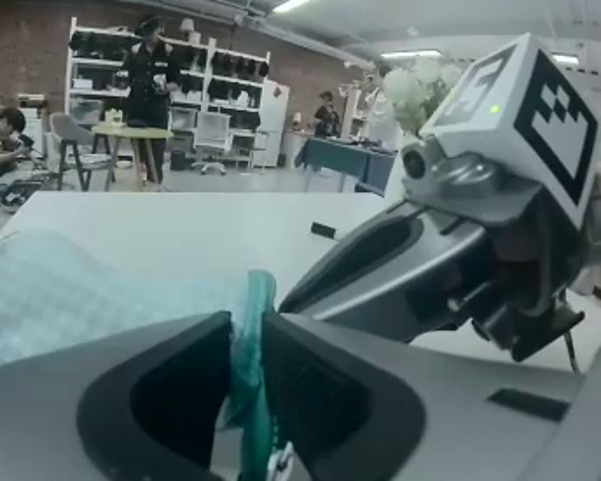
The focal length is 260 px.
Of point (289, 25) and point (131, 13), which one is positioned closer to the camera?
point (131, 13)

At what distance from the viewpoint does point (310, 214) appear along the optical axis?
506 mm

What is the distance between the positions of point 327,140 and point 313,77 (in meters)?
3.061

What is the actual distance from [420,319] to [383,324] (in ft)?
0.063

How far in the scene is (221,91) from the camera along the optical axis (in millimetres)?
3510

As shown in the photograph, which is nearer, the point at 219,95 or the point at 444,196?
the point at 444,196

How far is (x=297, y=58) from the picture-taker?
13.840ft

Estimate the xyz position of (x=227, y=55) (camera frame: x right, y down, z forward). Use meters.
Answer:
(-1.014, -2.807, 3.275)

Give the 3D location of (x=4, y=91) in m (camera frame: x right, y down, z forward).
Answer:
(-4.135, -1.944, 1.875)

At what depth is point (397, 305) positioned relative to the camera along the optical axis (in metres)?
0.123

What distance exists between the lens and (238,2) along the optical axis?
2854mm

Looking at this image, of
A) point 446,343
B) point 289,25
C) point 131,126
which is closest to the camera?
point 446,343

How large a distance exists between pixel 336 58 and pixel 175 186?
14.012ft

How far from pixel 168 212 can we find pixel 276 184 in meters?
3.516

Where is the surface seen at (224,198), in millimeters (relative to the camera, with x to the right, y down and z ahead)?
(-144, -78, 486)

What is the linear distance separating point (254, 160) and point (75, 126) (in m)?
3.148

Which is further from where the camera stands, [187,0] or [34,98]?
[187,0]

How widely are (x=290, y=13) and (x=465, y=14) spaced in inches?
109.19

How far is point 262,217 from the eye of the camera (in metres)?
0.443

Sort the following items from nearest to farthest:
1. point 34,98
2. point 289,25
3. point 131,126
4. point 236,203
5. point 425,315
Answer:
point 425,315 → point 236,203 → point 131,126 → point 34,98 → point 289,25

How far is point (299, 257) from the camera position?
348 millimetres

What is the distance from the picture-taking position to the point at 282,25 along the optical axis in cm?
384.2

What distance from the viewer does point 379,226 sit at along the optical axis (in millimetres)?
167
